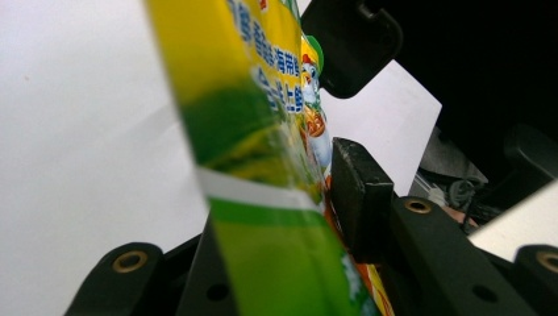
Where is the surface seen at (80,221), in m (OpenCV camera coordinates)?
(-0.146, 0.047, 0.208)

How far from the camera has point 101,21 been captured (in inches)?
11.19

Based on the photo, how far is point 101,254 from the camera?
0.205 metres

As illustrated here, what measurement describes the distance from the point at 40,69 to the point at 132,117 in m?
0.082

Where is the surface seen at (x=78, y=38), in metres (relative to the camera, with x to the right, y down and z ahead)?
(-0.189, -0.112, 0.266)

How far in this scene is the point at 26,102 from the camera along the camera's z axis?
0.226m

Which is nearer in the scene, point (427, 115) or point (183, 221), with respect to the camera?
point (183, 221)

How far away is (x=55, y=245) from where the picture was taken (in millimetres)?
197

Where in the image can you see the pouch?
[263, 163]

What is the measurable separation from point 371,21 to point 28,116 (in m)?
0.270

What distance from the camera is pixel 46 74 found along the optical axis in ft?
0.791

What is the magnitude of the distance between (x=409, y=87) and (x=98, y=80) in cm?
43.6

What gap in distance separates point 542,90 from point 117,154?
4.420ft

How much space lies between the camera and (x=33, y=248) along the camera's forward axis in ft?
0.627

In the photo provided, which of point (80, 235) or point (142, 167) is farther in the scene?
point (142, 167)

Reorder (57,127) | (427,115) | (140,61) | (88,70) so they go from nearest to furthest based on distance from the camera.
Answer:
(57,127)
(88,70)
(140,61)
(427,115)

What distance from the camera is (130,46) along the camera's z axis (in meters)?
0.287

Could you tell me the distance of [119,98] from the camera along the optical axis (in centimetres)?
25.9
